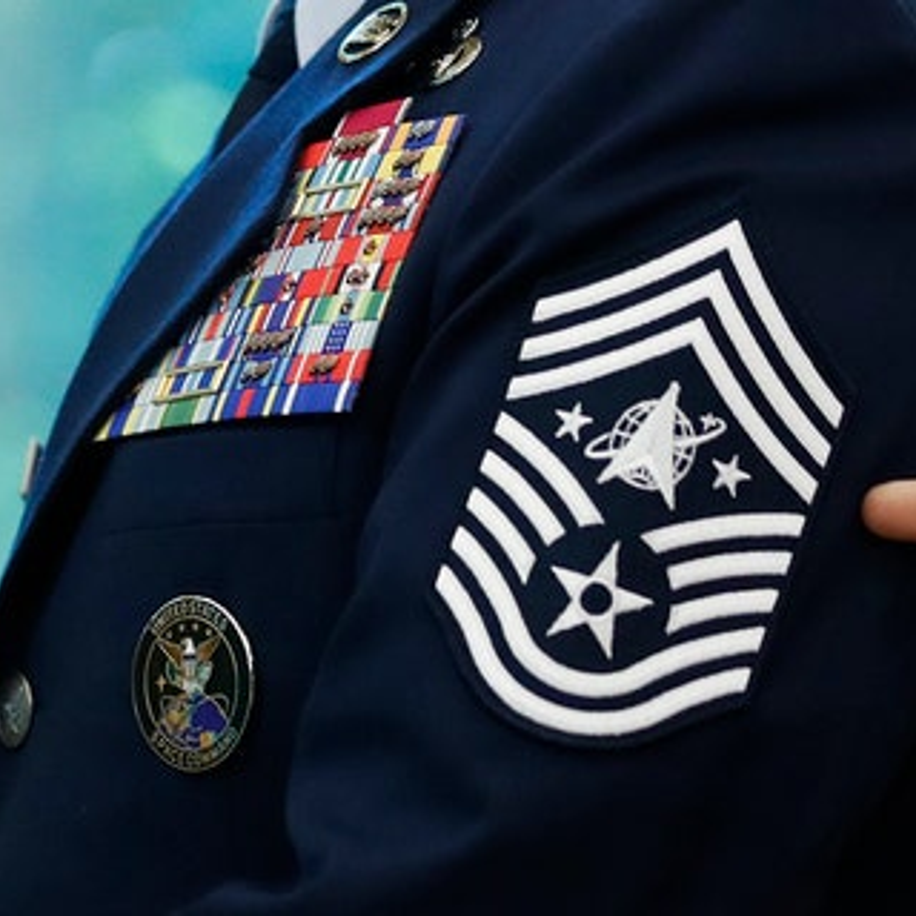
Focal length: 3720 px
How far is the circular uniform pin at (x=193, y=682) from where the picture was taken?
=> 106.5 cm.
